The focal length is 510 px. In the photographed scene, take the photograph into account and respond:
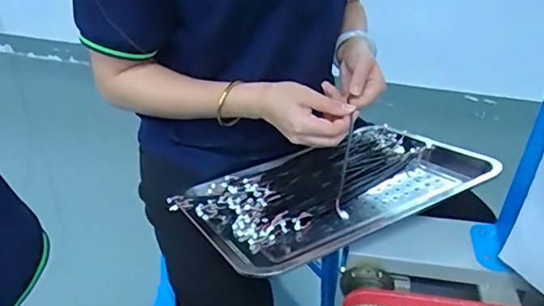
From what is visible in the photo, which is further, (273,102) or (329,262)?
(329,262)

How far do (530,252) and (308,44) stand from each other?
42.8 cm

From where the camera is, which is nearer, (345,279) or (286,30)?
(345,279)

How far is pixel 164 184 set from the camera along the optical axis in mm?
763

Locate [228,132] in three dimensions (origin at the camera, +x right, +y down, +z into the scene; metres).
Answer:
(-0.071, -0.034, 0.822)

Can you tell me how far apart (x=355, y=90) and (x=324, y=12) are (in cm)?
16.5

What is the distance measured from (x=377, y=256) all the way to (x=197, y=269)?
0.268 metres

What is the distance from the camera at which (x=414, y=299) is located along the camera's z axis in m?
0.568

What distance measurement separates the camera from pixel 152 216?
0.790m

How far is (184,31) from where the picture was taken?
0.702 metres

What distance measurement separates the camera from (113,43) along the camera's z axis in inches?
27.81

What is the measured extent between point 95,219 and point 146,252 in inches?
6.80

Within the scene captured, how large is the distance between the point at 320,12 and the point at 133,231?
79.8cm

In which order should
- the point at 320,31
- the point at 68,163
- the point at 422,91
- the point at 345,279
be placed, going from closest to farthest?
the point at 345,279, the point at 320,31, the point at 68,163, the point at 422,91

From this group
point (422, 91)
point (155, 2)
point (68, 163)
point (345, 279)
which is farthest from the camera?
point (422, 91)

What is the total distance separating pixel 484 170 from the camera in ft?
2.244

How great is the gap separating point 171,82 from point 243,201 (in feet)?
0.643

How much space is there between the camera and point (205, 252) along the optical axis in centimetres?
73.2

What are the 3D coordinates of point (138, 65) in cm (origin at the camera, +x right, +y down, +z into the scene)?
(-18.6, -12.3, 70.5)

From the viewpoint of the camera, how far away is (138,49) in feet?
2.336

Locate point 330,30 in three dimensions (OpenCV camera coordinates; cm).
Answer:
(9.6, -20.1, 82.9)

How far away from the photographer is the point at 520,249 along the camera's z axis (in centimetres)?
55.9

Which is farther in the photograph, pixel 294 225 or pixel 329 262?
pixel 329 262
